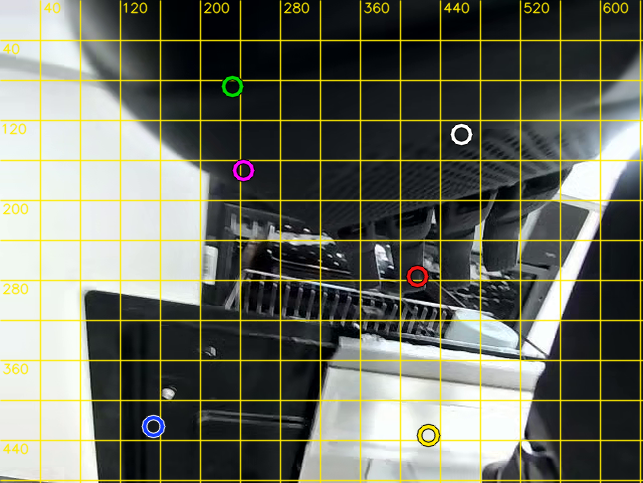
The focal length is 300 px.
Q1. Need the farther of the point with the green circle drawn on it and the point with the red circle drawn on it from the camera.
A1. the point with the red circle drawn on it

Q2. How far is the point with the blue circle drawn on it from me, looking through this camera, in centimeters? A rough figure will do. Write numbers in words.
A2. twenty-six centimetres

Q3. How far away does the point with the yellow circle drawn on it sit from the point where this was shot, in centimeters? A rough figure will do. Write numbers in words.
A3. twenty-eight centimetres

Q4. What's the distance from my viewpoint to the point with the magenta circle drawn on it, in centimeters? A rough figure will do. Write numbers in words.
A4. six centimetres

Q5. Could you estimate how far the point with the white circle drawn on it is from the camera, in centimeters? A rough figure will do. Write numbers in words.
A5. six centimetres

